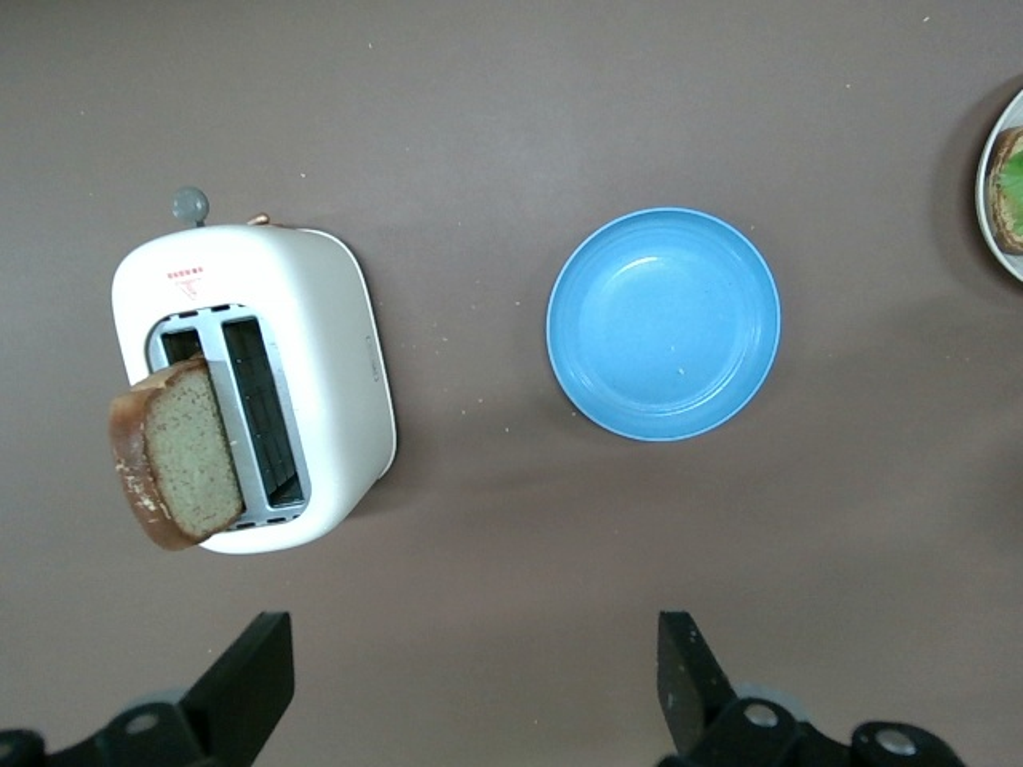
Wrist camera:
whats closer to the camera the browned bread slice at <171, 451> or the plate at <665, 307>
the browned bread slice
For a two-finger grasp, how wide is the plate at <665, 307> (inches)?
7.7 in
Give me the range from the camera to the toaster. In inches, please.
15.5 in
